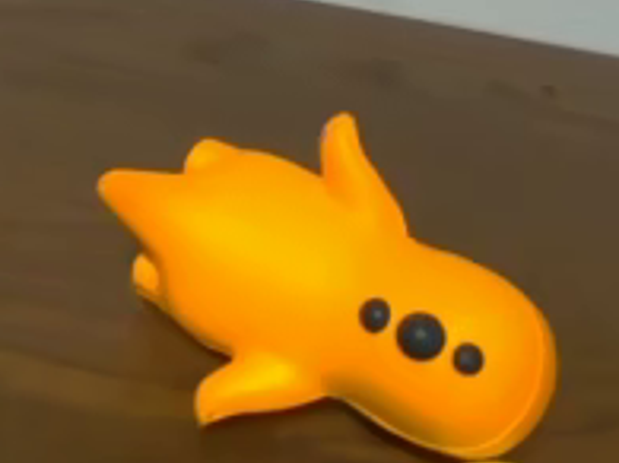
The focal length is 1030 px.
> whether pixel <36, 74> is farther from the viewer than pixel <366, 248>
Yes or no?
Yes.
> nearer the camera? pixel <417, 312> or pixel <414, 207>
Reply in plain English.
That's pixel <417, 312>.
> Is pixel <582, 214> nearer to the camera than pixel <261, 455>, or the other way round? Reply in plain English.
Closer: pixel <261, 455>
> does pixel <268, 191> exceed 50 centimetres in distance from the camera
Yes or no?
No.
